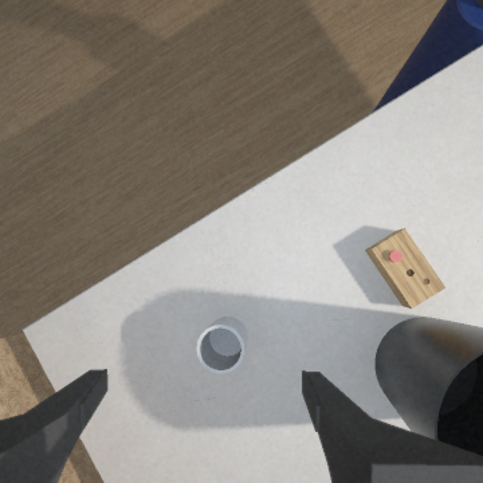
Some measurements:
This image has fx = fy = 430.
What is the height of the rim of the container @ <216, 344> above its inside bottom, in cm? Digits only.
7.5
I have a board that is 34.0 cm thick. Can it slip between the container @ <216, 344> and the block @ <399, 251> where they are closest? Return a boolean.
false
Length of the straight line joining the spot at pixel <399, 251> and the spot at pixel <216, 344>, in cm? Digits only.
24.4
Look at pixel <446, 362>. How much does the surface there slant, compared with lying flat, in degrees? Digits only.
89
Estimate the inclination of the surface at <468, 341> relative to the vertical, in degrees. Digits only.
1
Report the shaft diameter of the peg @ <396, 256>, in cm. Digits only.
1.3
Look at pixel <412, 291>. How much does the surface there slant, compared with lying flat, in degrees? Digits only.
1
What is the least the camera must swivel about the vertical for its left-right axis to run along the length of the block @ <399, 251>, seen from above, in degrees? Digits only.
57
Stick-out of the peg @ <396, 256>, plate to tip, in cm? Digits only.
0.7
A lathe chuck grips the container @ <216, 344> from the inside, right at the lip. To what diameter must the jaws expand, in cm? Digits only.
4.5
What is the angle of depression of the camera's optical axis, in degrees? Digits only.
85
